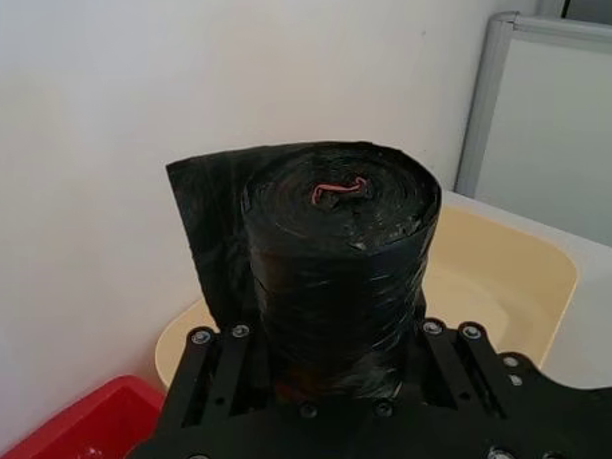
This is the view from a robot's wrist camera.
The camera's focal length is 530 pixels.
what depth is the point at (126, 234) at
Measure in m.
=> 0.356 meters.
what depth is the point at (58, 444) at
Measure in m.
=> 0.338 meters.
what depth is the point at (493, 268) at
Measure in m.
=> 0.567 meters.
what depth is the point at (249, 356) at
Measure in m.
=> 0.146 meters.
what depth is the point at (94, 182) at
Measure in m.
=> 0.322 meters.
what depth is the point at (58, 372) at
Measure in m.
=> 0.346 meters.
